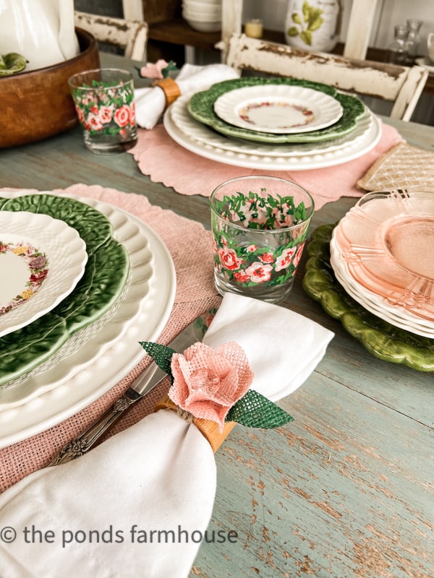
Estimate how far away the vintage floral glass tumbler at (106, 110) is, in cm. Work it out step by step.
Opposite edges: (102, 68), (102, 151)
Real span across the line of sight ~ 13.9 cm
Span in the image = 151 - 68 = 83 px
Focal length ~ 460 px
Distance from the camera = focal length * real span / span in the image = 460 * 13.9 / 83 = 77.0 cm
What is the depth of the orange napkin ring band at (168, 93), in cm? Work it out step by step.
Opposite edges: (159, 79), (170, 105)
Real span across the line of sight ~ 5.1 cm
Span in the image = sqrt((170 - 159)**2 + (105 - 79)**2) = 28 px
Distance from the camera = focal length * real span / span in the image = 460 * 5.1 / 28 = 83.8 cm
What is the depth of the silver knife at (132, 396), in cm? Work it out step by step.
Opposite edges: (60, 464), (216, 310)
Real span across the line of sight ~ 18.7 cm
Span in the image = sqrt((216 - 60)**2 + (464 - 310)**2) = 219 px
Distance from the camera = focal length * real span / span in the image = 460 * 18.7 / 219 = 39.3 cm
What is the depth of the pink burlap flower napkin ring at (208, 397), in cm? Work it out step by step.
Opposite edges: (143, 343), (291, 421)
Real span across the line of sight ~ 12.1 cm
Span in the image = sqrt((291 - 143)**2 + (421 - 343)**2) = 167 px
Distance from the camera = focal length * real span / span in the image = 460 * 12.1 / 167 = 33.3 cm
